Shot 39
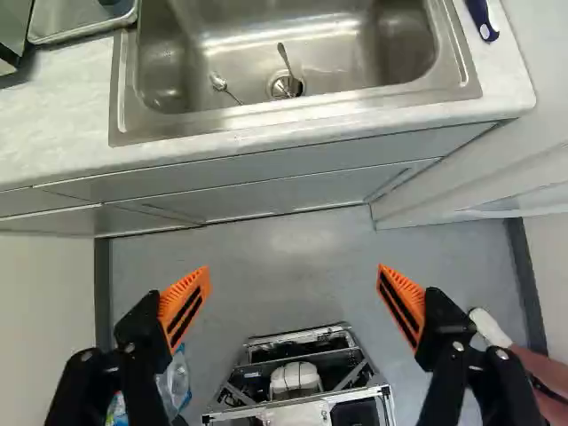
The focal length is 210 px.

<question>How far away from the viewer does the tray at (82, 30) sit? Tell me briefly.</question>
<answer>The tray at (82, 30) sits 15.1in from the camera.</answer>
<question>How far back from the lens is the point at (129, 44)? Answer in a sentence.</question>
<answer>The point at (129, 44) has a depth from the camera of 15.0in.</answer>
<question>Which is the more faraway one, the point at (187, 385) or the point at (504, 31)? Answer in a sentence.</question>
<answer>In terms of distance to the camera, between the point at (187, 385) and the point at (504, 31) the larger belongs to the point at (187, 385).</answer>
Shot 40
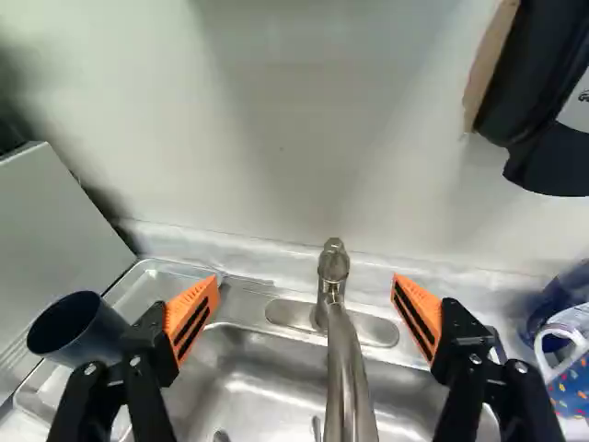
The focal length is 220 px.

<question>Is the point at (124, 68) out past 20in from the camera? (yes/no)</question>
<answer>No</answer>
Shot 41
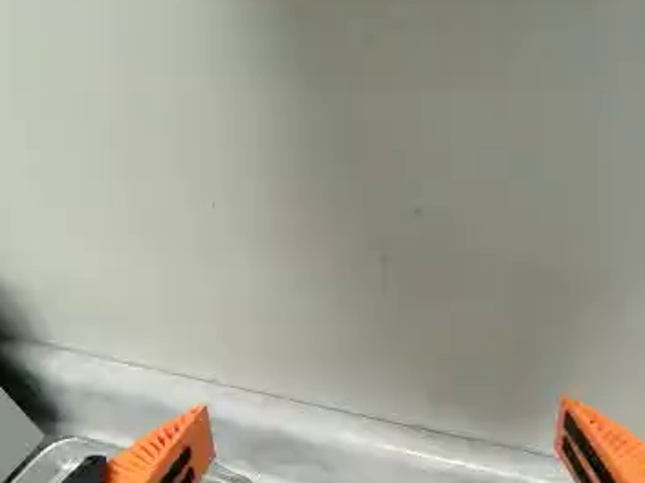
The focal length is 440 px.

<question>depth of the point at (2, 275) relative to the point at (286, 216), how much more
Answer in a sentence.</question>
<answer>From the viewpoint, the point at (2, 275) is farther than the point at (286, 216) by approximately 6.5in.</answer>
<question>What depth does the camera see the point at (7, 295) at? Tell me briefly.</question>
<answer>The depth of the point at (7, 295) is 18.6in.</answer>
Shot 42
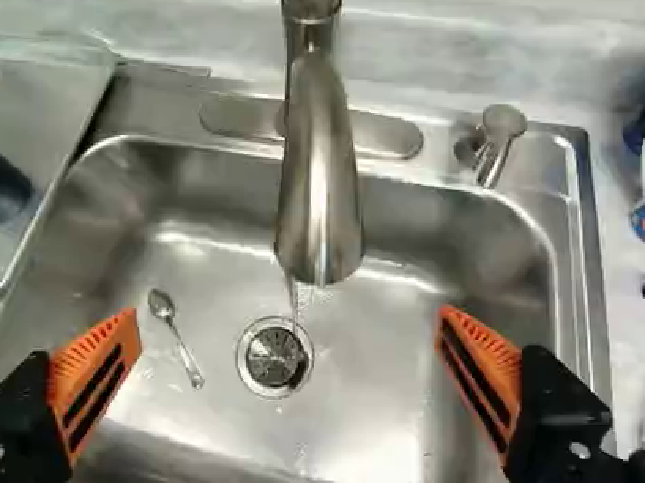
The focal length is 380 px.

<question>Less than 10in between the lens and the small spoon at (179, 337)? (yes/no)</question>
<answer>No</answer>
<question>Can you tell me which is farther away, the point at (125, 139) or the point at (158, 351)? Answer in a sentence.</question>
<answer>Between the point at (125, 139) and the point at (158, 351), the object deeper in the scene is the point at (158, 351).</answer>
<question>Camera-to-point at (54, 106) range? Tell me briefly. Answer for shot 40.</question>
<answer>From the lens, the point at (54, 106) is about 14.9in away.</answer>
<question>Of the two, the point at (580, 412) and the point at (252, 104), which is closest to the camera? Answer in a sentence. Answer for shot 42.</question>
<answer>For the point at (580, 412) versus the point at (252, 104), closer to the camera is the point at (580, 412).</answer>
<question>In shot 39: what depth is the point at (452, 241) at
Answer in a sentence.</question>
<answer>Looking through the camera, the point at (452, 241) is about 45.4in away.</answer>
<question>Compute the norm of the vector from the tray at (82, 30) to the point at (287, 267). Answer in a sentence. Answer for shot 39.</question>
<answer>The tray at (82, 30) and the point at (287, 267) sit about 41.9in from each other.</answer>
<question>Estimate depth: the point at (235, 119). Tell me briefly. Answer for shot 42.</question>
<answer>The depth of the point at (235, 119) is 17.2in.</answer>
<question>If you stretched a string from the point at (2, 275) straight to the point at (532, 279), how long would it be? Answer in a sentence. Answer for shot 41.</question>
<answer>The point at (532, 279) lies at a distance from the point at (2, 275) of about 18.6in.</answer>
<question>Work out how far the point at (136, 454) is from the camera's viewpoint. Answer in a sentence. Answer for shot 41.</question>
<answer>Seen from the camera, the point at (136, 454) lies at a depth of 5.5in.</answer>
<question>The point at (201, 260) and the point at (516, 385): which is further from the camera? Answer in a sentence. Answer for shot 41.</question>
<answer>Out of the point at (201, 260) and the point at (516, 385), the one further from the camera is the point at (201, 260).</answer>
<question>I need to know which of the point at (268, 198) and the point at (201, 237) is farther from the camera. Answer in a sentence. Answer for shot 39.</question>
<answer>Between the point at (268, 198) and the point at (201, 237), the greater distance from the camera belongs to the point at (201, 237).</answer>
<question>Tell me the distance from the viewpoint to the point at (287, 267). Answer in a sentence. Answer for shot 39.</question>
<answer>The distance from the camera to the point at (287, 267) is 45.8in.</answer>
